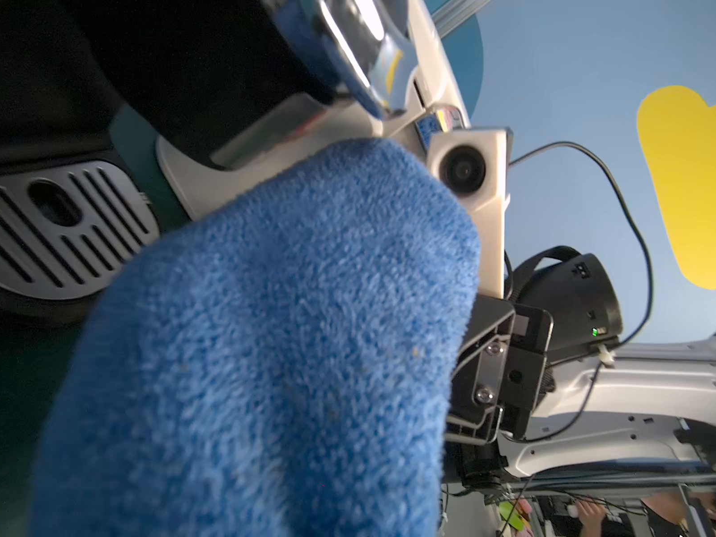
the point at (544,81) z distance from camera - 0.621 m
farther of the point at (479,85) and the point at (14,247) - The point at (479,85)
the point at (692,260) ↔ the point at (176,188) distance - 0.863 m
